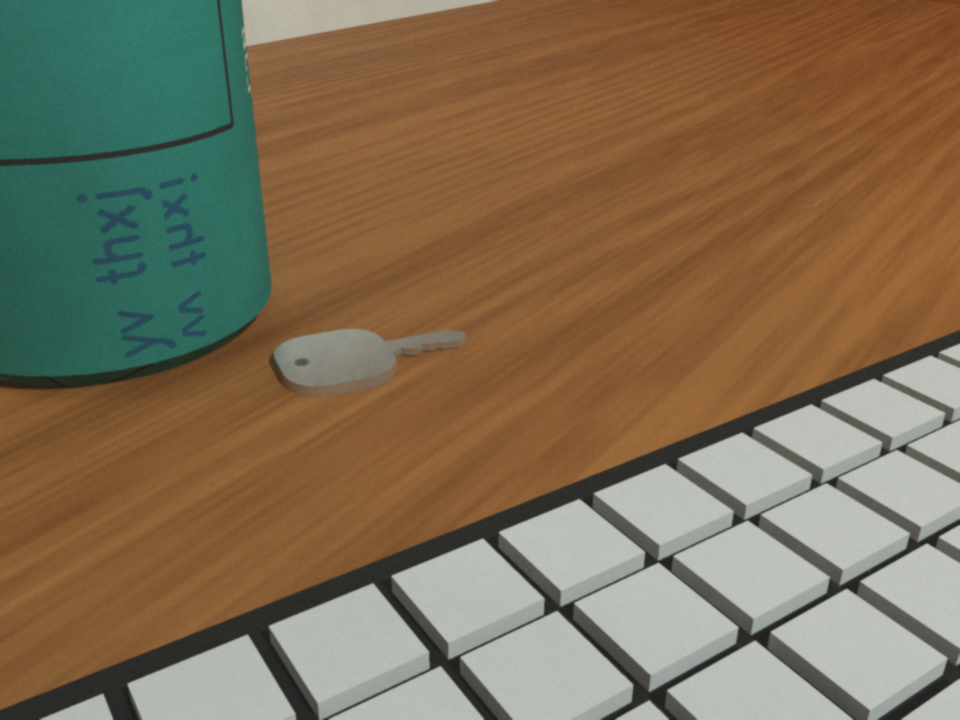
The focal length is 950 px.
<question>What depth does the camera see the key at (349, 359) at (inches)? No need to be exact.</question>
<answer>9</answer>
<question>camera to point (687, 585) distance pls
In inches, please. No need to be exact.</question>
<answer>6</answer>
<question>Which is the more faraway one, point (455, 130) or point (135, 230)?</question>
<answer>point (455, 130)</answer>
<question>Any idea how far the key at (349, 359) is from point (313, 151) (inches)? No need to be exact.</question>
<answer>8</answer>
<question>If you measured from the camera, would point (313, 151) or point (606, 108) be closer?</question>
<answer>point (313, 151)</answer>
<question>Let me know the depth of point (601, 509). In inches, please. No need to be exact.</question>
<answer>6</answer>
